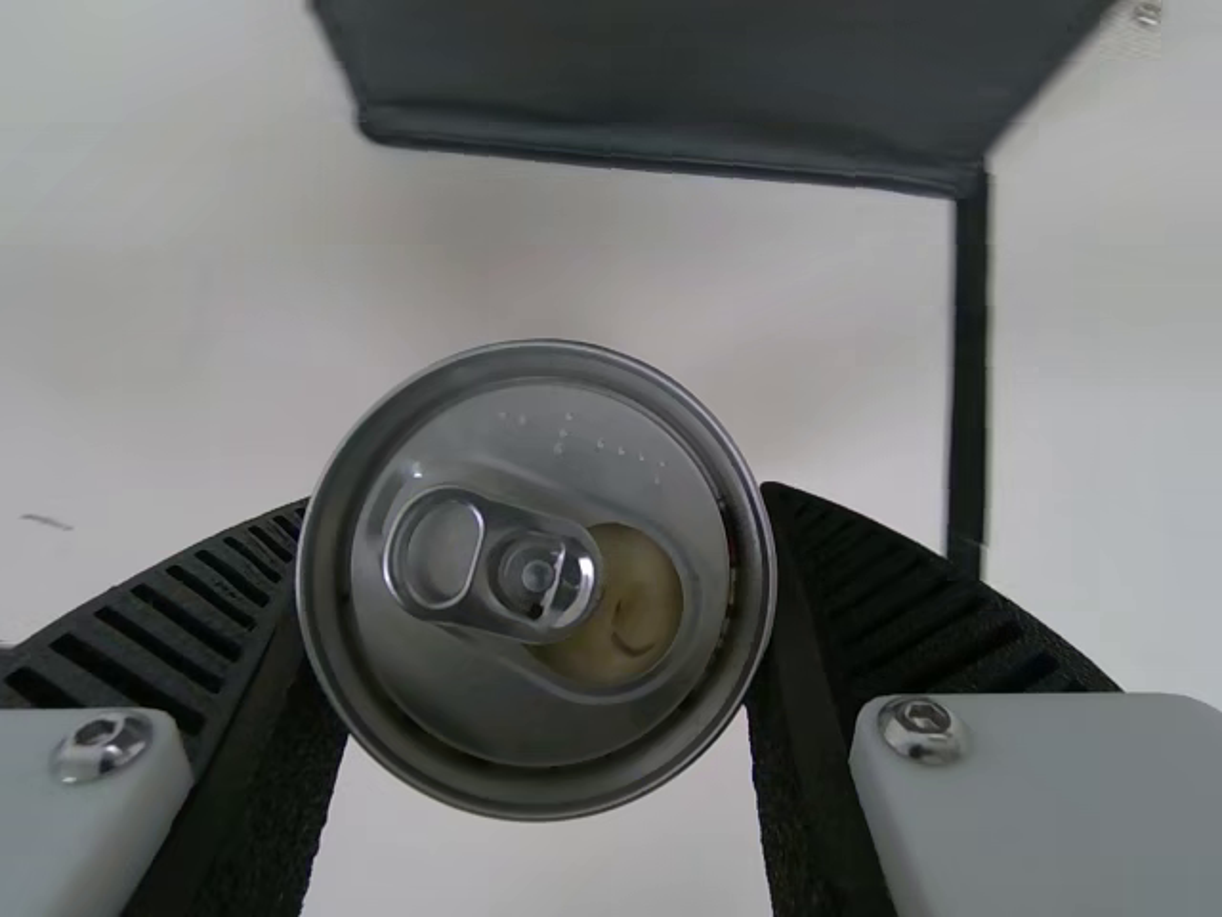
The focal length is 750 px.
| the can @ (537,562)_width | 56 millimetres. |
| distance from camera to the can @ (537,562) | 84 millimetres. |
